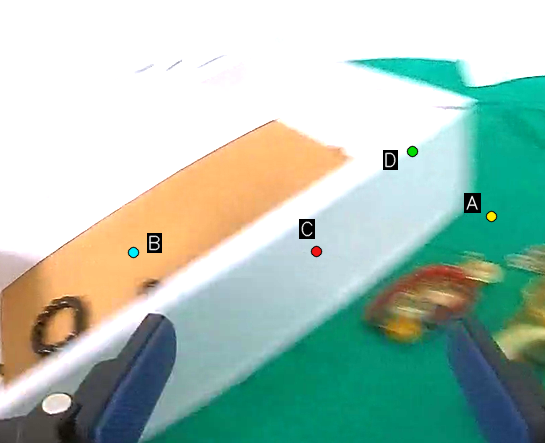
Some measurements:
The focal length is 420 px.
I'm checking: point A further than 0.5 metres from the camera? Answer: No
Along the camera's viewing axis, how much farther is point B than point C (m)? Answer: 0.149
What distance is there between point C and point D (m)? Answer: 0.099
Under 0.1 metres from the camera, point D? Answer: No
